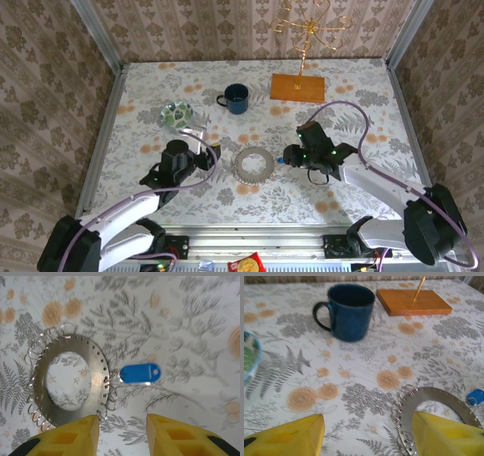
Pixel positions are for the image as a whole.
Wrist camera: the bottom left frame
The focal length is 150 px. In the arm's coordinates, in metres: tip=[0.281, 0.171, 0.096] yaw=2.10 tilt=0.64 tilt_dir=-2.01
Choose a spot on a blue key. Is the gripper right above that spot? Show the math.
Blue key: pixel (139, 374)
Where the gripper would land: (150, 400)
Offset right in the picture ≈ -0.010 m
Offset up in the picture ≈ 0.032 m
Picture right, in the arm's axes = (cos(yaw), sin(yaw)) = (cos(2.10), sin(2.10)) = (-0.505, 0.863)
Picture up, in the arm's axes = (-sin(yaw), cos(yaw)) = (-0.863, -0.505)
Move = offset right · picture right + offset up · picture up = -0.010 · (-0.505, 0.863) + 0.032 · (-0.863, -0.505) = (-0.023, -0.025) m
Goal = tip + move = (0.281, 0.171) + (-0.023, -0.025) = (0.258, 0.146) m
Length of the move = √((-0.023)² + (-0.025)²) = 0.034 m
Lined up (within 0.02 m)? 0.034 ≥ 0.02, so no
